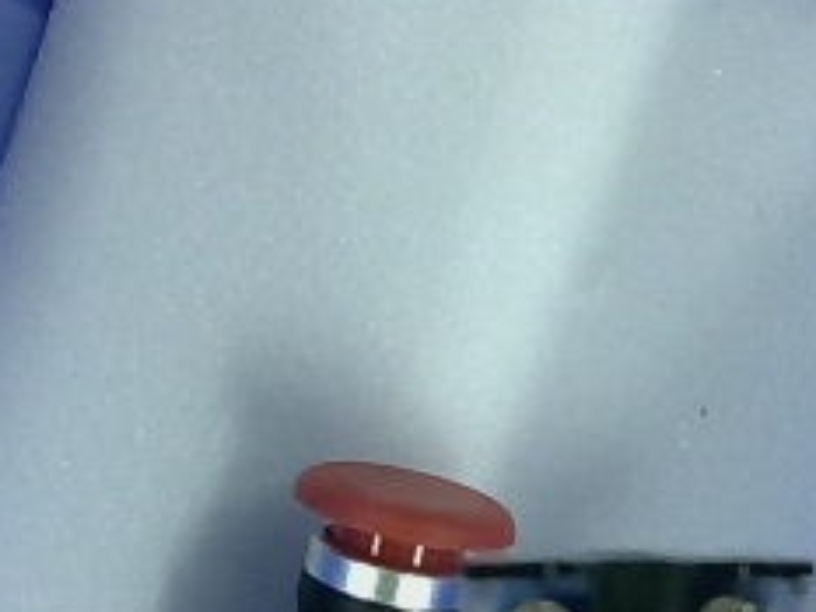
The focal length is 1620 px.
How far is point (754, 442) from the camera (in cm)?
31.6
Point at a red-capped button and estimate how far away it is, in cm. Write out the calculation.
Pixel: (393, 515)
Edges: (297, 492), (508, 545)
Size in pixels = √((508 − 297)² + (545 − 492)²) = 218 px
True size ≈ 3.7 cm
Depth = focal length × true size / size in pixels = 1620 × 3.7 / 218 = 27.5 cm
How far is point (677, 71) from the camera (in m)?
0.31
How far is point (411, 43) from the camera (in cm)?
30.0
